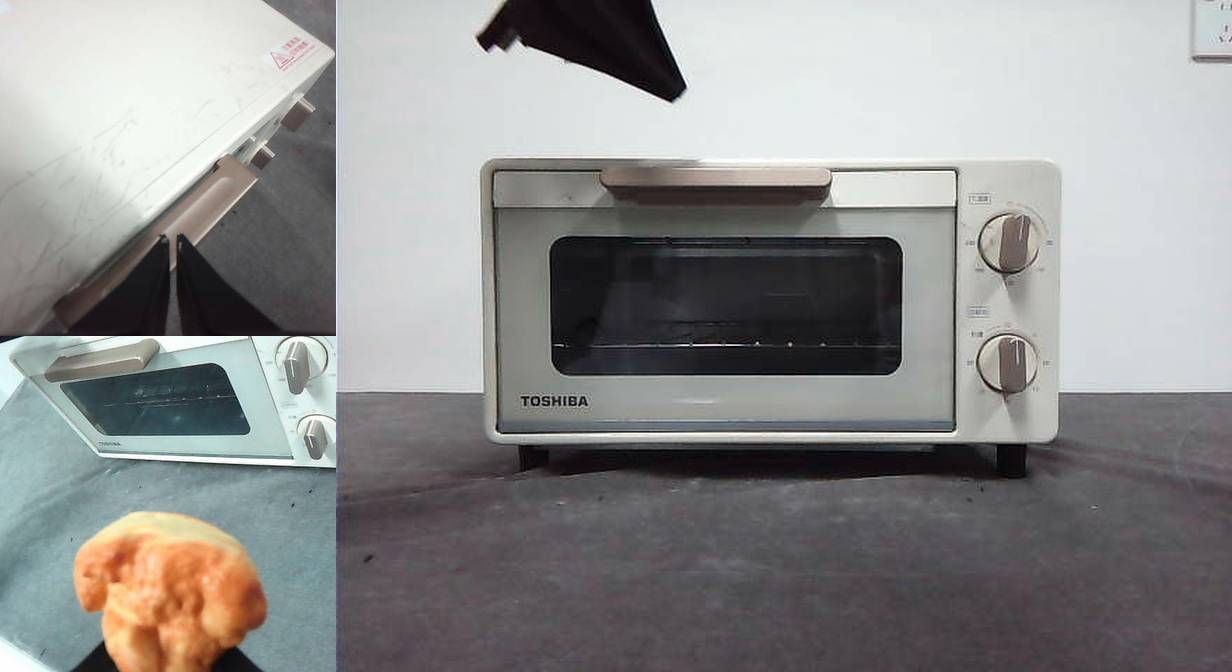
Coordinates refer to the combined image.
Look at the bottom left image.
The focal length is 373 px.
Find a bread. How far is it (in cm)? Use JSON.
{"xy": [170, 601], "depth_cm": 8.1}
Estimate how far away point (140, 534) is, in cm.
8.9
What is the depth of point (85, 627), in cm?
43.5
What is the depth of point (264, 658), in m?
0.324
